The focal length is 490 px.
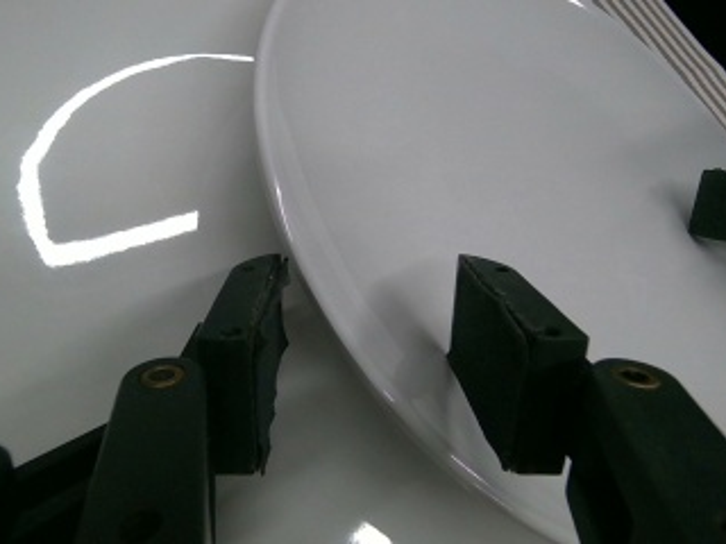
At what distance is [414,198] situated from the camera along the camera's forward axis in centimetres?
13.4

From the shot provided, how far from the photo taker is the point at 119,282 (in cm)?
11.2

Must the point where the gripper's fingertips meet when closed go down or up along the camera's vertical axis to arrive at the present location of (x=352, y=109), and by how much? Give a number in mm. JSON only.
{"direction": "up", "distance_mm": 50}

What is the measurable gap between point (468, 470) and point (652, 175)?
16.0cm

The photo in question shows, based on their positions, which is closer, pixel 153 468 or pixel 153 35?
pixel 153 468

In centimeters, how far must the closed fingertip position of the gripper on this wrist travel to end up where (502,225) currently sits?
5.9

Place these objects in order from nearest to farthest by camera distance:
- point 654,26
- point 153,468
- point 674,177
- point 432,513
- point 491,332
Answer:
point 153,468, point 491,332, point 432,513, point 674,177, point 654,26

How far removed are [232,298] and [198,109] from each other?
82mm

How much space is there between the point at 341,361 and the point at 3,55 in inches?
4.17

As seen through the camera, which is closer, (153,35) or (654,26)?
(153,35)

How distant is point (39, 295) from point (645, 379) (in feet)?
0.375

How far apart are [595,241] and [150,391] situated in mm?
156

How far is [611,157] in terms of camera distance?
0.623ft

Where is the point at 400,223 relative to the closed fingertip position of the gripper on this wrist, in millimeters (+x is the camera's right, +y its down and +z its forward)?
(7, -19, 12)

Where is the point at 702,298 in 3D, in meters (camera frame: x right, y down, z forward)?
(0.119, 0.009, 0.181)

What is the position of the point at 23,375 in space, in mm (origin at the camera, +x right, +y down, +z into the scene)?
(-69, 21, 94)

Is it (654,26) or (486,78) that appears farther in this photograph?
(654,26)

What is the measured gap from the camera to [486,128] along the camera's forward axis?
167 millimetres

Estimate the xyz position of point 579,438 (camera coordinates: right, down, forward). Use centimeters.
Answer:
(3.0, 2.3, 7.1)

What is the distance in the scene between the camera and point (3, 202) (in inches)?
4.12

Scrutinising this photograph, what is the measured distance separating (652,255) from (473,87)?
87 mm

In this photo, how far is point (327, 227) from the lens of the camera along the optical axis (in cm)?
10.7

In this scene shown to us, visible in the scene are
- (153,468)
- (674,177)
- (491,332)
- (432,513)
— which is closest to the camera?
(153,468)

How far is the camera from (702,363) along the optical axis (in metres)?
0.169

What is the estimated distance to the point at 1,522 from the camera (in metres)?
0.052

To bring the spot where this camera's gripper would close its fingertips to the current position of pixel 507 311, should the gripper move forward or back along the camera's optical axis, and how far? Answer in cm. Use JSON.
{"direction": "back", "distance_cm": 3.5}

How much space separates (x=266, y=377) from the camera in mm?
77
